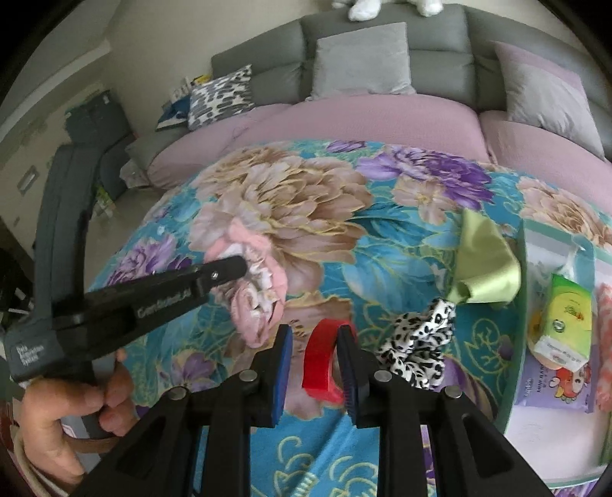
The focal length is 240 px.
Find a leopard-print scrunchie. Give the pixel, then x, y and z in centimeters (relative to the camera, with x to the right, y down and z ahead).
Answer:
[416,344], at (7.0, 4.9, 13.8)

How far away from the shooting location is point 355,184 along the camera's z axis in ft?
0.973

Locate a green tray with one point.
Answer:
(519,344)

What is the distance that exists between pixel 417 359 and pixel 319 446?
9.0 cm

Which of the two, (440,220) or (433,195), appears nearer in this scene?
(440,220)

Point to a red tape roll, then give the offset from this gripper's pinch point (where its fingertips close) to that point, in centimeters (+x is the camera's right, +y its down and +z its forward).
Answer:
(319,363), offset (0.3, 0.9, -2.2)

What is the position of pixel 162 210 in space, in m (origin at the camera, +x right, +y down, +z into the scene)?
(-0.309, -0.126, 0.413)

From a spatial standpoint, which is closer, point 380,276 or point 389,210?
point 380,276

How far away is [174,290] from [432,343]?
0.508ft

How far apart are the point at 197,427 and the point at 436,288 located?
0.625ft

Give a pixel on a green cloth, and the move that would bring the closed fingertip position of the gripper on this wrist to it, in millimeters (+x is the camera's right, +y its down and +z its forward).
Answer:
(486,263), offset (133, -41, 13)

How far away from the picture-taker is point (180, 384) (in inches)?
7.01

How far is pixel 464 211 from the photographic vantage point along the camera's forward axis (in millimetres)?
213

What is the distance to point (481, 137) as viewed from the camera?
0.390 metres

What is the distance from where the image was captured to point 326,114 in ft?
1.797

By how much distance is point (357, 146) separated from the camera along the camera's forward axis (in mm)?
373

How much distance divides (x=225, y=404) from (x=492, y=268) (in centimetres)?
17.3

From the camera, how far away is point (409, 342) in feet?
0.425

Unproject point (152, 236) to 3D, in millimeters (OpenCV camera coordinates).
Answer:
(-287, -60, 357)

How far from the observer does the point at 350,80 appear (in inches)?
24.52

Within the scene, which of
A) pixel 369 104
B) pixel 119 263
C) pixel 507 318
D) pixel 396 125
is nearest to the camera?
pixel 507 318

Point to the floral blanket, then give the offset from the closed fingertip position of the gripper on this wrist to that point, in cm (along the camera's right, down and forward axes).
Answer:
[382,249], offset (6.8, -5.6, 8.8)
